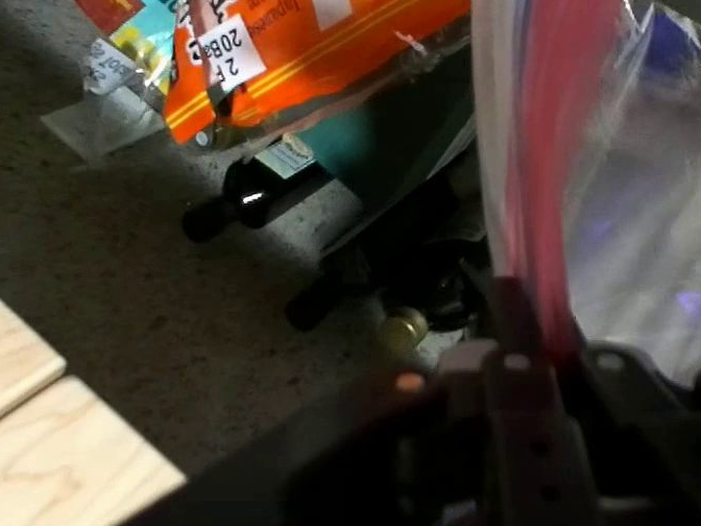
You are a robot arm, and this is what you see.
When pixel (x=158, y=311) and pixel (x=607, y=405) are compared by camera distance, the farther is pixel (x=158, y=311).
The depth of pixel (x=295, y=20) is 45.8 centimeters.
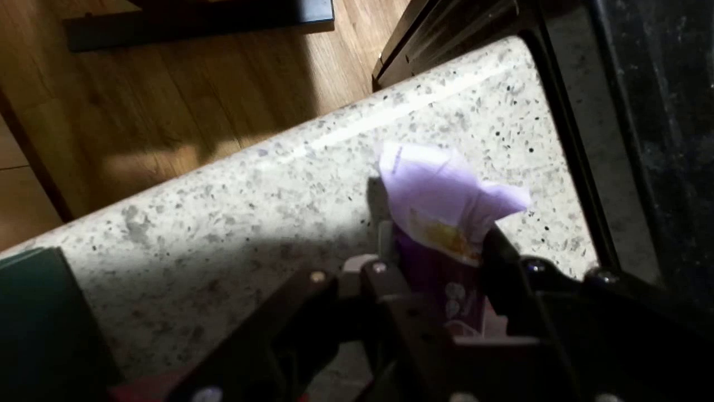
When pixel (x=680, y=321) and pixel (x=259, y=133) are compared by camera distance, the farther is pixel (x=259, y=133).
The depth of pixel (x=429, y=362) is 7.9 centimeters.
